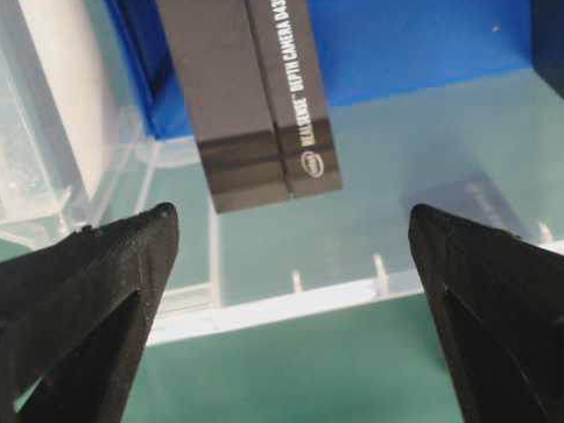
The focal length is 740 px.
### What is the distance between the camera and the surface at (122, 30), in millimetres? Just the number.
332

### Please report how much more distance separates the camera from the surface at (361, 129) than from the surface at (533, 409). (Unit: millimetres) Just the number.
234

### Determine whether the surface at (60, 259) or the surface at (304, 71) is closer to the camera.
surface at (60, 259)

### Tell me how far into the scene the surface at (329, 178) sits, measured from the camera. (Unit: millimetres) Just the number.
295

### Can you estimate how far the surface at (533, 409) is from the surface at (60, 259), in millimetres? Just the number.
83

